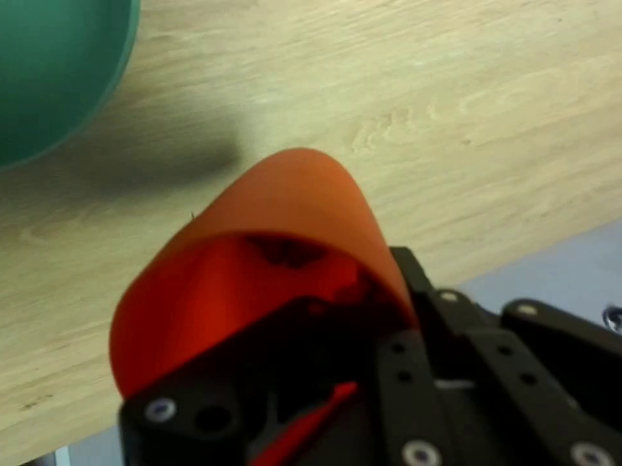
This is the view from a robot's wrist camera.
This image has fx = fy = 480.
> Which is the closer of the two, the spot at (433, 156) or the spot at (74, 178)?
the spot at (74, 178)
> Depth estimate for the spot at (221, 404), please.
around 8.7 centimeters
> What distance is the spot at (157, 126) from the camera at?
around 28.3 centimeters
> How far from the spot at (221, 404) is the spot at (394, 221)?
around 40.6 centimeters
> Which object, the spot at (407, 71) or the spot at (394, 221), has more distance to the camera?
the spot at (394, 221)
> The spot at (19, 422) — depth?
around 42.5 centimeters
